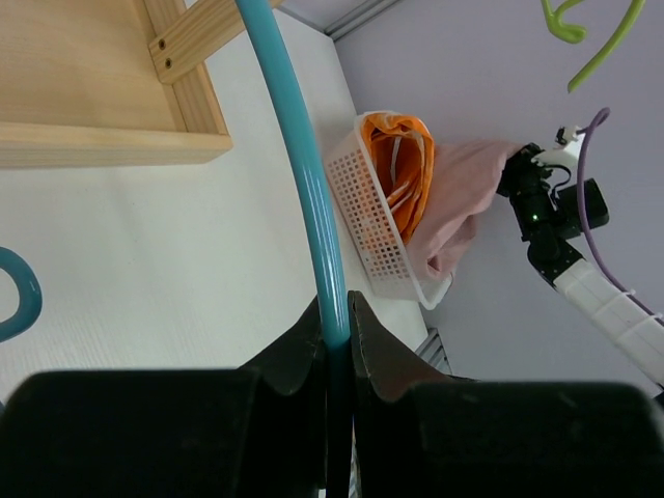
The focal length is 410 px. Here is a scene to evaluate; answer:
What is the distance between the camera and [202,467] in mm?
30

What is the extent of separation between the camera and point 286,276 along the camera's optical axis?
0.558 meters

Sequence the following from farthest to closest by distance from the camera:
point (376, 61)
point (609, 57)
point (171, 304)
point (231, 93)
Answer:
1. point (376, 61)
2. point (609, 57)
3. point (231, 93)
4. point (171, 304)

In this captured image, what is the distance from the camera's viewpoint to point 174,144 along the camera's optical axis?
39.2cm

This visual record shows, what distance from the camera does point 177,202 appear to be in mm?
441

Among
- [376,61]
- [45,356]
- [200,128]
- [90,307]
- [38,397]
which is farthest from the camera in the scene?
[376,61]

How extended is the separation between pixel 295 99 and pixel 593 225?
2.119 ft

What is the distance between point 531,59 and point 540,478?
89.9 cm

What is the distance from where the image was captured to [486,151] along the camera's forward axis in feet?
2.089

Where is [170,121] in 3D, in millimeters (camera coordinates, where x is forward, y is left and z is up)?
(456, 189, 145)

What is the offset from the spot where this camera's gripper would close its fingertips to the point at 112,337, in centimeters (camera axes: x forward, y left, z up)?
(19.8, 19.5, -5.7)

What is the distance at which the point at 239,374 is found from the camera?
0.121 ft

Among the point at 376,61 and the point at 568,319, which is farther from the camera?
the point at 376,61

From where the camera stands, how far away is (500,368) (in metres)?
0.893

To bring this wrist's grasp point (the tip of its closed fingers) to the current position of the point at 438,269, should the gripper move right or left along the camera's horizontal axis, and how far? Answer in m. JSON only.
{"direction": "right", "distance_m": 0.160}

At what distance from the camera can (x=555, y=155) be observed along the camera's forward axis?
62.8 centimetres

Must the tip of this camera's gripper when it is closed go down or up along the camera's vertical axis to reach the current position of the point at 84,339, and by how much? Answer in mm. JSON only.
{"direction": "down", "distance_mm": 55}

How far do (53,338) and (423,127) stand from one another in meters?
0.504

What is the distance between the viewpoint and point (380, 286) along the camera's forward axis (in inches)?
28.88

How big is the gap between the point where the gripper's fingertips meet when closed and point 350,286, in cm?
54.1

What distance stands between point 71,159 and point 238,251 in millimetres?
206

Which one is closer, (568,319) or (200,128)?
(200,128)

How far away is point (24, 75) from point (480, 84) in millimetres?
754

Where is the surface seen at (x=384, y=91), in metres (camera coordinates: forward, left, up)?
(0.916, -0.107, 0.358)

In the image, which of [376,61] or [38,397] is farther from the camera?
[376,61]

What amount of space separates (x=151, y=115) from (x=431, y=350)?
72.1cm

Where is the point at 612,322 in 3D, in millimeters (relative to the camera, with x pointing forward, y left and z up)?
(544, -374, -98)
